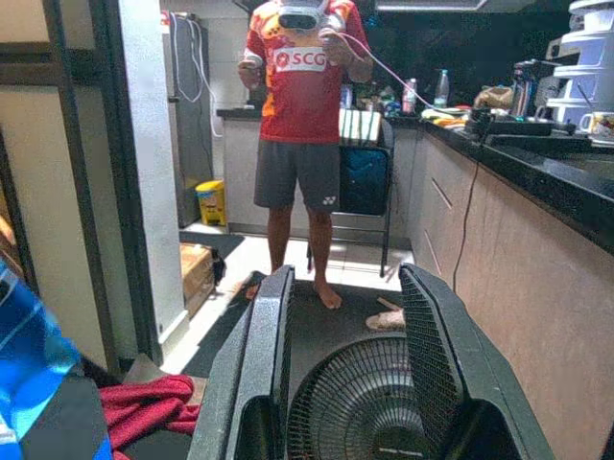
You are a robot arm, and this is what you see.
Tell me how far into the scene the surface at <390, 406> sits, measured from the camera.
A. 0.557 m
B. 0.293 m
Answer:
A.
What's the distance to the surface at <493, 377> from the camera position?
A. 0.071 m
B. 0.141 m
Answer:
A.
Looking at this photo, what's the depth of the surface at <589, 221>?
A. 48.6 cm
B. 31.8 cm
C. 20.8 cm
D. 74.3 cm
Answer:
A.
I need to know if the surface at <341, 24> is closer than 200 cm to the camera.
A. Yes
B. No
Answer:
A.
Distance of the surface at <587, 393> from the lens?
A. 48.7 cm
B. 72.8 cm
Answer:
A.
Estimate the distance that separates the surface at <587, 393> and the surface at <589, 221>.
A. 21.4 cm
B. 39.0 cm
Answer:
A.
